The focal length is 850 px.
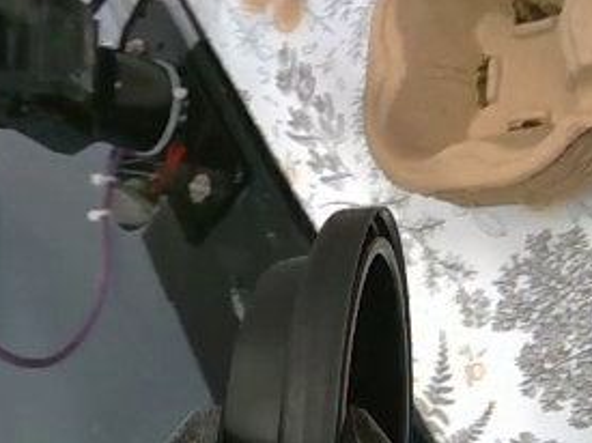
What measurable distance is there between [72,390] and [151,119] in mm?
242

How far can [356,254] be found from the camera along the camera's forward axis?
0.14 metres

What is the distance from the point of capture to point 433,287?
1.341ft

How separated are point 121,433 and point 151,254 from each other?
132 millimetres

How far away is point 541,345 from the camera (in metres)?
0.36

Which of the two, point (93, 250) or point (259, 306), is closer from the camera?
point (259, 306)

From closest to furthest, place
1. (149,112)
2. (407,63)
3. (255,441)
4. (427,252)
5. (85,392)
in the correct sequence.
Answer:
(255,441) → (407,63) → (427,252) → (149,112) → (85,392)

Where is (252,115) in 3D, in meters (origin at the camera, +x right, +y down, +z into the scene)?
(-0.027, -0.065, 0.538)

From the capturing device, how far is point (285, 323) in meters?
0.14

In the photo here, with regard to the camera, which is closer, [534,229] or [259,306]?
[259,306]

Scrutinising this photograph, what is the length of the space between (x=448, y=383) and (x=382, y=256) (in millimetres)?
243

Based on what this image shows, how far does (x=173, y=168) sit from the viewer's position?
58.4 cm

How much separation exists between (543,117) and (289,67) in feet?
0.70

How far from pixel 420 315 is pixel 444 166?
114 millimetres

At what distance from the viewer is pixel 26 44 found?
0.49m

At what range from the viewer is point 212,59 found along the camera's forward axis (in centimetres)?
58.1

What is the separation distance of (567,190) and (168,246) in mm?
337

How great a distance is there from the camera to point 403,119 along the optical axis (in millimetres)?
349

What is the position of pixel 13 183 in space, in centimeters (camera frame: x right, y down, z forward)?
(-26.4, -3.4, 79.8)

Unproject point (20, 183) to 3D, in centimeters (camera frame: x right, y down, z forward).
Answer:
(-25.5, -3.4, 78.9)

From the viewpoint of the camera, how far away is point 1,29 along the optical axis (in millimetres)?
492

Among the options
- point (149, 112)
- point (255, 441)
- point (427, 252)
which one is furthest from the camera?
point (149, 112)

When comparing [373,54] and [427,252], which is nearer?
[373,54]
